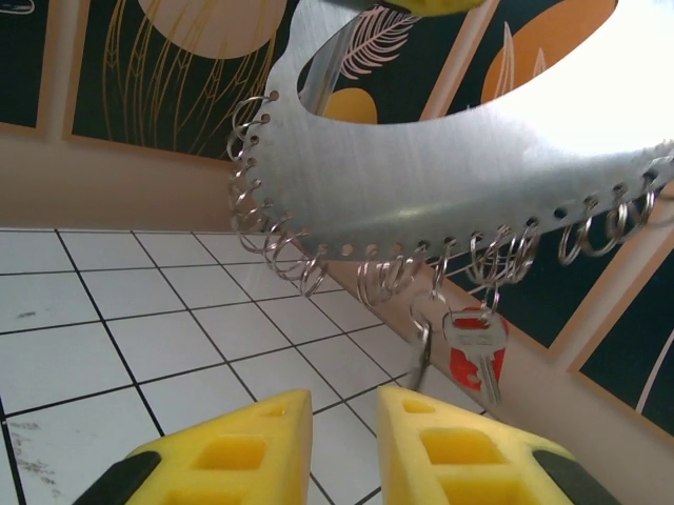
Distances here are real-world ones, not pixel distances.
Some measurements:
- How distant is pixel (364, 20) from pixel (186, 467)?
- 84.3 centimetres.
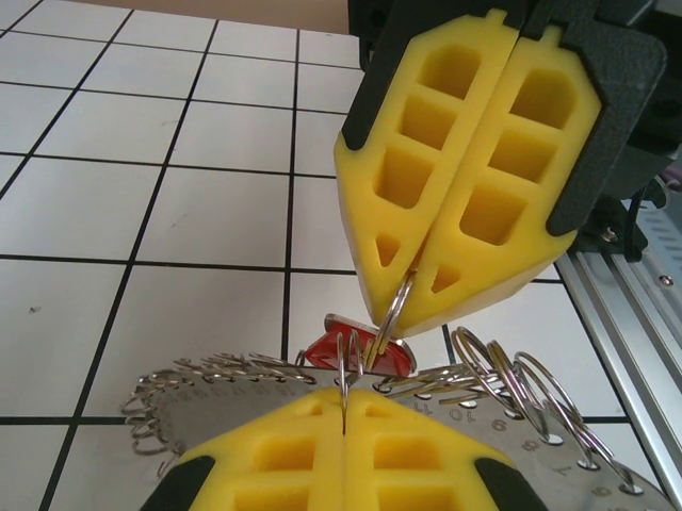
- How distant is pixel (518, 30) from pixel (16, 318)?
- 27.5 centimetres.
